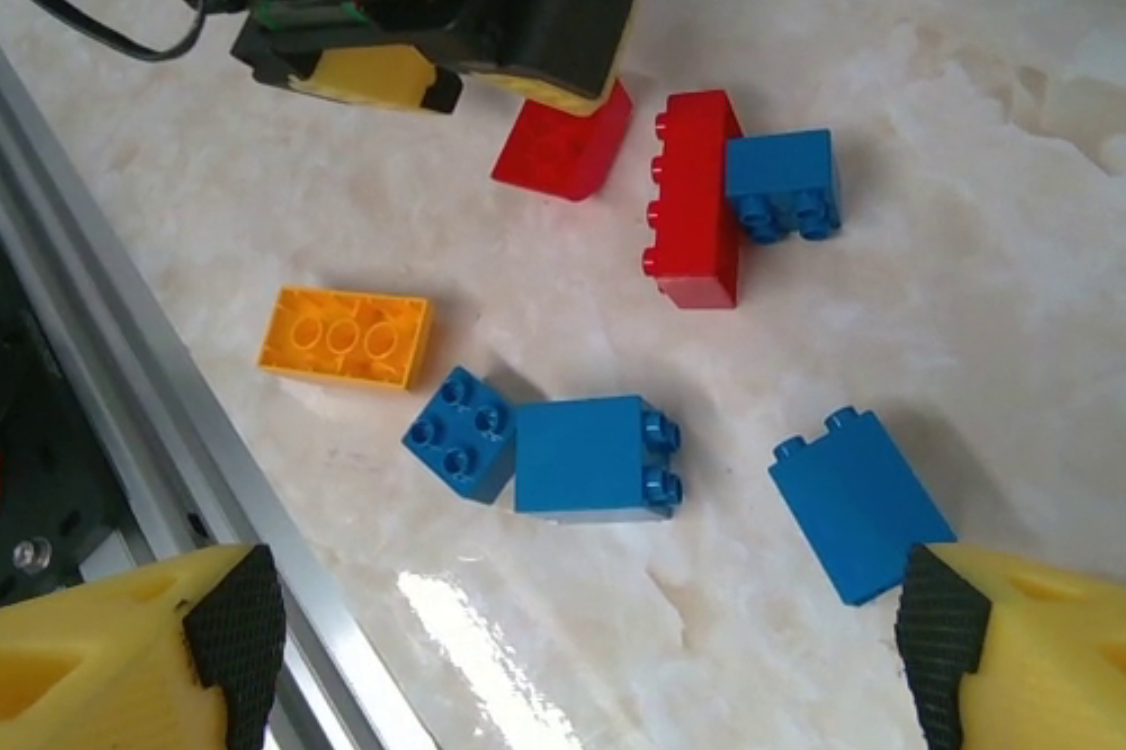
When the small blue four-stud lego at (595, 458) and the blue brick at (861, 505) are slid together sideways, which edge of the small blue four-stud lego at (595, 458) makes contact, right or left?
right
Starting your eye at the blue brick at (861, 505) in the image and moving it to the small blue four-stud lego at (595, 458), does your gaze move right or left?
left
